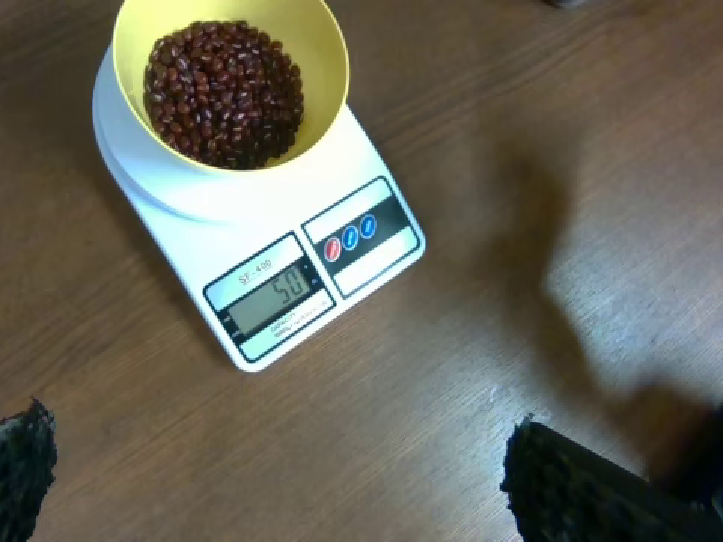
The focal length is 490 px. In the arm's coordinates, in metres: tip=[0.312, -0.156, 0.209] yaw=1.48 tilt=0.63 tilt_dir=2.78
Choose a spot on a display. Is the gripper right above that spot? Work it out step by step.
Display: at (279, 292)
Going straight down, the gripper lands at: (219, 374)
Offset right in the image ≈ 0.034 m
Offset up in the image ≈ 0.051 m
Image right, in the arm's axes = (cos(yaw), sin(yaw)) = (cos(1.48), sin(1.48)) = (0.091, 0.996)
Image up, in the arm's axes = (-sin(yaw), cos(yaw)) = (-0.996, 0.091)
Move = offset right × image right + offset up × image up = 0.034 × (0.091, 0.996) + 0.051 × (-0.996, 0.091) = (-0.048, 0.039) m
Goal = tip + move = (0.312, -0.156) + (-0.048, 0.039) = (0.264, -0.117) m
Length of the move = √((-0.048)² + 0.039²) = 0.062 m
Lined up (within 0.02 m)? 0.062 ≥ 0.02, so no
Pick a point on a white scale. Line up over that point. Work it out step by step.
White scale: at (285, 240)
Going straight down, the gripper lands at: (219, 374)
Offset right in the image ≈ 0.038 m
Offset up in the image ≈ 0.084 m
Image right, in the arm's axes = (cos(yaw), sin(yaw)) = (cos(1.48), sin(1.48)) = (0.091, 0.996)
Image up, in the arm's axes = (-sin(yaw), cos(yaw)) = (-0.996, 0.091)
Move = offset right × image right + offset up × image up = 0.038 × (0.091, 0.996) + 0.084 × (-0.996, 0.091) = (-0.080, 0.045) m
Goal = tip + move = (0.312, -0.156) + (-0.080, 0.045) = (0.232, -0.111) m
Length of the move = √((-0.080)² + 0.045²) = 0.092 m
Lined up to begin with (within 0.02 m)? 0.092 ≥ 0.02, so no
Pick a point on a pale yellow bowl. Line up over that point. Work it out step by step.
Pale yellow bowl: at (306, 29)
Going straight down, the gripper lands at: (219, 374)
Offset right in the image ≈ 0.038 m
Offset up in the image ≈ 0.196 m
Image right, in the arm's axes = (cos(yaw), sin(yaw)) = (cos(1.48), sin(1.48)) = (0.091, 0.996)
Image up, in the arm's axes = (-sin(yaw), cos(yaw)) = (-0.996, 0.091)
Move = offset right × image right + offset up × image up = 0.038 × (0.091, 0.996) + 0.196 × (-0.996, 0.091) = (-0.192, 0.056) m
Goal = tip + move = (0.312, -0.156) + (-0.192, 0.056) = (0.120, -0.100) m
Length of the move = √((-0.192)² + 0.056²) = 0.200 m
Lined up to begin with (within 0.02 m)? 0.200 ≥ 0.02, so no
